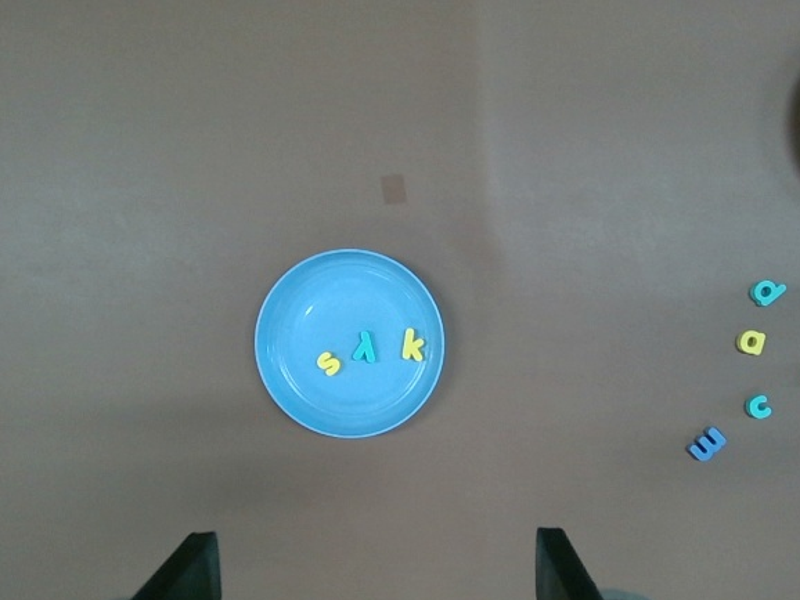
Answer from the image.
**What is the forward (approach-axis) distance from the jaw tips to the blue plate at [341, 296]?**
16.4 in.

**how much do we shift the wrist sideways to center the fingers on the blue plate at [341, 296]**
2.7 in left to line up with the blue plate at [341, 296].

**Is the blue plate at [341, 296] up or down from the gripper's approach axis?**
In the tool frame, the vertical direction toward the blue plate at [341, 296] is up.

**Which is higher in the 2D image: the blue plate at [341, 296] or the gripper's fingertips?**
The blue plate at [341, 296] is higher in the 2D image.

